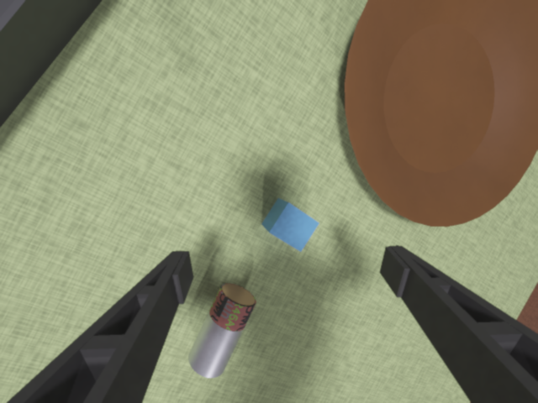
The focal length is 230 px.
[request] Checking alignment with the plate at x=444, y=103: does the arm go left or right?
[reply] right
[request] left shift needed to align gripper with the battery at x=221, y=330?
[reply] yes
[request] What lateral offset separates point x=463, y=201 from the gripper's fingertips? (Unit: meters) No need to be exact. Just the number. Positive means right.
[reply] 0.16
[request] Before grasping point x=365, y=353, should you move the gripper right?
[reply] yes
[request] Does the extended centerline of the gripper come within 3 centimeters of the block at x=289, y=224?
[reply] yes
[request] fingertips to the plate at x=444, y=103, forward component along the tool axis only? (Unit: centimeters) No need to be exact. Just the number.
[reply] 12
